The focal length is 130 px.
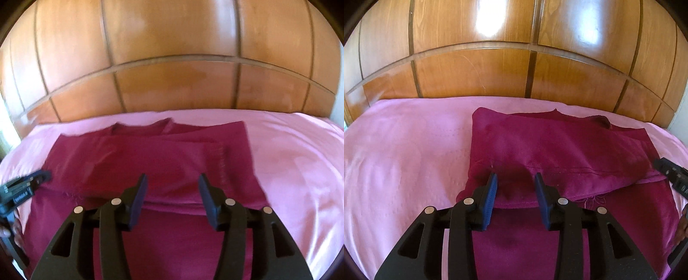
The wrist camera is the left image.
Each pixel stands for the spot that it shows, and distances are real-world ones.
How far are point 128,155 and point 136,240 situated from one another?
0.400ft

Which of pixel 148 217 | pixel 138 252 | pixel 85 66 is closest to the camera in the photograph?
pixel 138 252

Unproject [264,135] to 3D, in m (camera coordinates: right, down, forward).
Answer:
(0.219, -0.017, 0.252)

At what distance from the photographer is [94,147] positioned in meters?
0.218

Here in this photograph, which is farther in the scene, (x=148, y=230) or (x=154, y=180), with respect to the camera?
(x=154, y=180)

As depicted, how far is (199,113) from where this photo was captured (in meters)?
0.362

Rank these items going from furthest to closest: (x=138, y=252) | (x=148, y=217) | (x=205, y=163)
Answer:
(x=205, y=163), (x=148, y=217), (x=138, y=252)

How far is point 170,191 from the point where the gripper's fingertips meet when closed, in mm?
25

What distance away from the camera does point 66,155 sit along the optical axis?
0.712ft

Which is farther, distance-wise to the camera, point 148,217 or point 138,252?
point 148,217

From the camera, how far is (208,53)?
0.300 meters

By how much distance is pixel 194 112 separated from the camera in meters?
0.368

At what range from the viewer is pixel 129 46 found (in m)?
0.297

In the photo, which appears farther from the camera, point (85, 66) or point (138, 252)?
point (85, 66)

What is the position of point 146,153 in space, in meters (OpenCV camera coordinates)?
(-0.035, 0.015, 0.188)

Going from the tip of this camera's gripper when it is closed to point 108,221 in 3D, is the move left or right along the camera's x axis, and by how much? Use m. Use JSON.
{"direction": "left", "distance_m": 0.035}

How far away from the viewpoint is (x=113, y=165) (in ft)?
0.598

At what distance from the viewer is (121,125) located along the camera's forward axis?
0.984 feet

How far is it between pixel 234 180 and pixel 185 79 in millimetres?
322

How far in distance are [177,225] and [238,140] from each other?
15.3 centimetres

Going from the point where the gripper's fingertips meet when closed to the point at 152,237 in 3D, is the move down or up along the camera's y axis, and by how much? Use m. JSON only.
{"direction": "down", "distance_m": 0.070}

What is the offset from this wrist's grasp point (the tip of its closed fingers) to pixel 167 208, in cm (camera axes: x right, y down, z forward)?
(-0.5, 4.0, 1.1)

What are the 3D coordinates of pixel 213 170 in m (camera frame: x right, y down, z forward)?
(0.054, 0.035, 0.161)

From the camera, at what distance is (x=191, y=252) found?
0.343 ft

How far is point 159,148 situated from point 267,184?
0.181m

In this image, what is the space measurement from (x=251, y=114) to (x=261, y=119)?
0.041 m

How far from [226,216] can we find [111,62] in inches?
17.91
